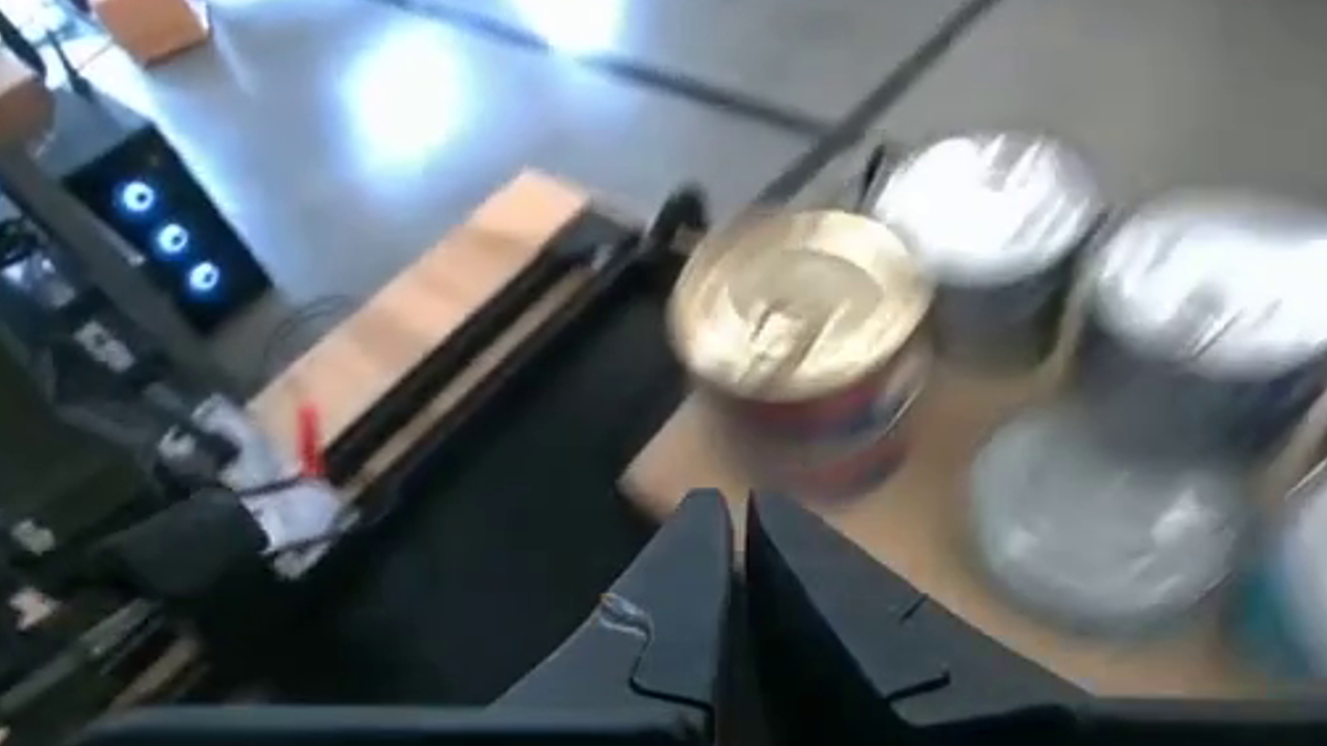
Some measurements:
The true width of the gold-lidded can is 89 mm.
